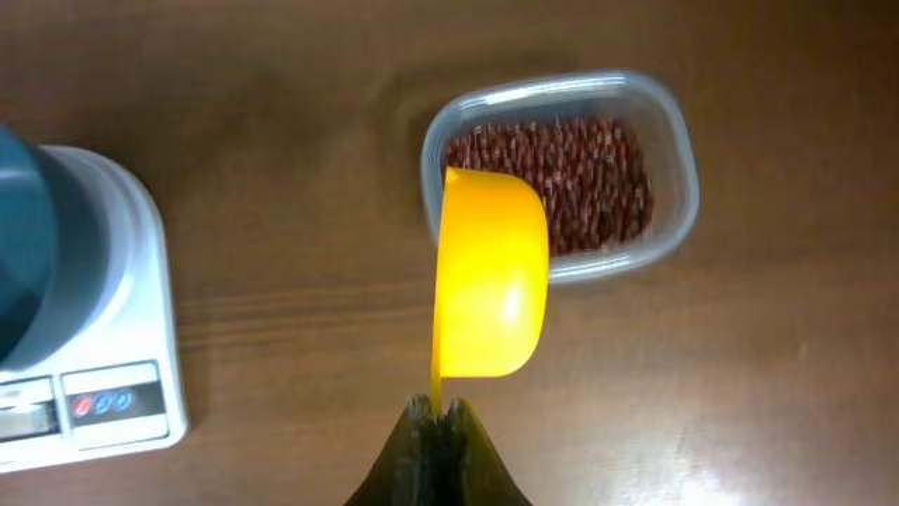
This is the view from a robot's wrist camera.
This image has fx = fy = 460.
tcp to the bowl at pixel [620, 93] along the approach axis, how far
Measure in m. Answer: 0.226 meters.
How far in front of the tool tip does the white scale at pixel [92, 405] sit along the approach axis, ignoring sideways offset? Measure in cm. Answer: 16.8 centimeters.
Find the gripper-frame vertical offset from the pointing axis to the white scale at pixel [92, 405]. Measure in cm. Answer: Down by 15.6 centimeters.
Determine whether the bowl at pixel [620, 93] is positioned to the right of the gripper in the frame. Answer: Yep.
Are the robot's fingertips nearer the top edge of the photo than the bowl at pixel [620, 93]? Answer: Nope.
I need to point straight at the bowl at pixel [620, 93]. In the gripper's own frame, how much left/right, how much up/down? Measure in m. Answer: Right by 0.107 meters; up by 0.044 meters.
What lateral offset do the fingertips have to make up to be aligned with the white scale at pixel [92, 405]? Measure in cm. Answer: Left by 24.7 centimeters.
